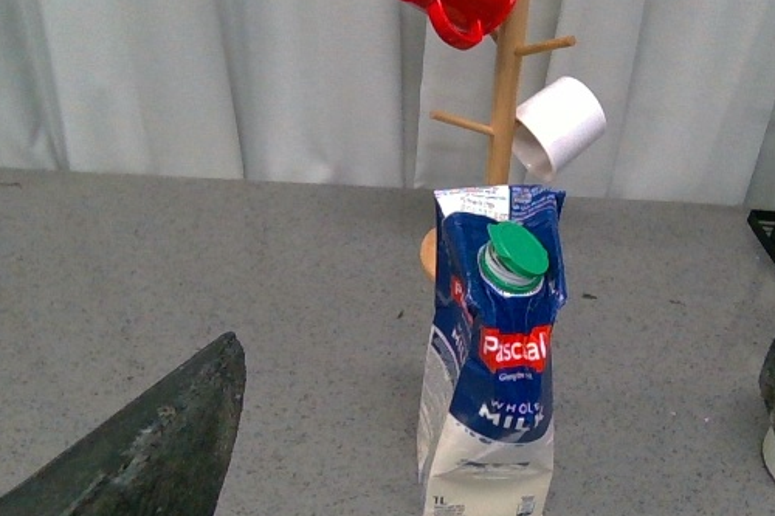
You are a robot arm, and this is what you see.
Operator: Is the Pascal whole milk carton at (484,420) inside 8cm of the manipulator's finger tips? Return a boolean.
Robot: false
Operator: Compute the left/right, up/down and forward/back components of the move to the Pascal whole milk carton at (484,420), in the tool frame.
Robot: right 1.0cm; down 15.1cm; forward 13.2cm
